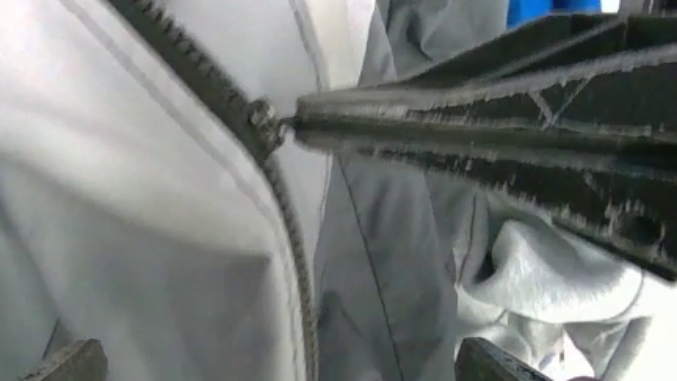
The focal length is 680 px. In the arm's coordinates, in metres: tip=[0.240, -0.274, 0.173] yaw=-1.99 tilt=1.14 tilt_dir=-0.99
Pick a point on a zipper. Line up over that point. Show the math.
Zipper: at (248, 118)
Spot straight below the gripper: (24, 325)
Gap right in the image ≈ 0.001 m
Gap up in the image ≈ 0.053 m
Image right, in the arm's axes = (cos(yaw), sin(yaw)) = (cos(-1.99), sin(-1.99)) = (-0.407, -0.913)
Image up, in the arm's axes = (-sin(yaw), cos(yaw)) = (0.913, -0.407)
Move = gap right * image right + gap up * image up = 0.001 * (-0.407, -0.913) + 0.053 * (0.913, -0.407) = (0.048, -0.022) m
Goal = tip + move = (0.240, -0.274) + (0.048, -0.022) = (0.288, -0.296) m
Distance to move = sqrt(0.048^2 + (-0.022)^2) = 0.053 m
Lined up to begin with (within 0.02 m)? 0.053 >= 0.02, so no
